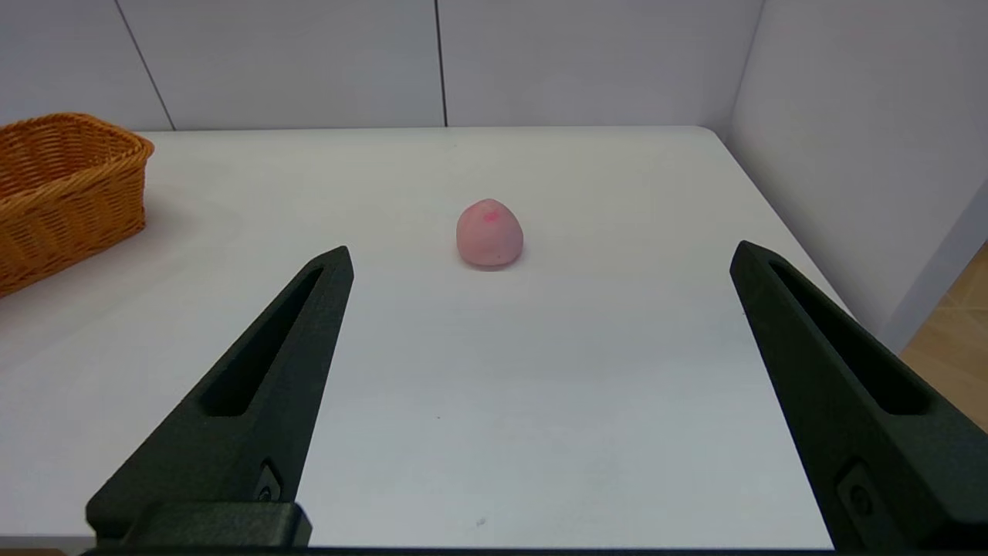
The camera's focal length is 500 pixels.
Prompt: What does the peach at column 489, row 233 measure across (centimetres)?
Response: It measures about 5.6 centimetres.

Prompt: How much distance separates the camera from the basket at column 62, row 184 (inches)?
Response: About 16.2 inches from the camera.

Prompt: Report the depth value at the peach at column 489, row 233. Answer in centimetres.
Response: Looks like 40.4 centimetres.

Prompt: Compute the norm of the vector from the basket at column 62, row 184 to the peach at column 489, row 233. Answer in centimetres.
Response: It comes to 35.7 centimetres.

